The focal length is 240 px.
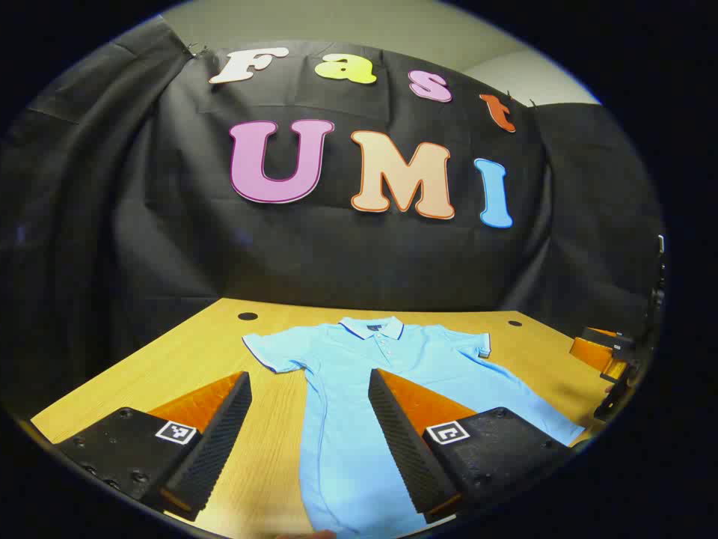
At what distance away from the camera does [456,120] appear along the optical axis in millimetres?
664

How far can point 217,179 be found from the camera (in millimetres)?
557

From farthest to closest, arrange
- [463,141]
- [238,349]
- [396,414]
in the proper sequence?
1. [463,141]
2. [238,349]
3. [396,414]

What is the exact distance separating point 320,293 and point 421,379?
417 mm

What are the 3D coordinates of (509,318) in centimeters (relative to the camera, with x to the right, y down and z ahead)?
(52.4, 17.8, 68.4)

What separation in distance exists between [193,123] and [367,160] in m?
0.583

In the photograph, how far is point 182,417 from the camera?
63mm

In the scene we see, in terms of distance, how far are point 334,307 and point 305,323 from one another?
0.503 ft

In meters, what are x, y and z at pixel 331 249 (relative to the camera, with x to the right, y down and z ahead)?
(-0.075, -0.063, 0.664)

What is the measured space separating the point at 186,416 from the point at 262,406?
233 millimetres

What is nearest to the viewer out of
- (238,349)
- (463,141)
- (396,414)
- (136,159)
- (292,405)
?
(396,414)

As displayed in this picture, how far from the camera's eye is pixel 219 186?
1.853 feet

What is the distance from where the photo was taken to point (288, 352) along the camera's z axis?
403 millimetres

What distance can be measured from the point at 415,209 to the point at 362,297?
1.102 ft

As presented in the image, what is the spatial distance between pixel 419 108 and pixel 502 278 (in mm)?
728

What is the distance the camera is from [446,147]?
26.46 inches

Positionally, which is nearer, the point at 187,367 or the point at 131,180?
the point at 187,367

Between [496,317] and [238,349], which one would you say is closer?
[238,349]

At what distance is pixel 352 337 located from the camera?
50.0 centimetres

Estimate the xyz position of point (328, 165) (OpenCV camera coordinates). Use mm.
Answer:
(-74, -336, 622)

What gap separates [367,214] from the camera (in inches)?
26.23

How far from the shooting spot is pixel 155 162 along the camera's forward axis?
0.476m

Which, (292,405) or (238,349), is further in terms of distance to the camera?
(238,349)
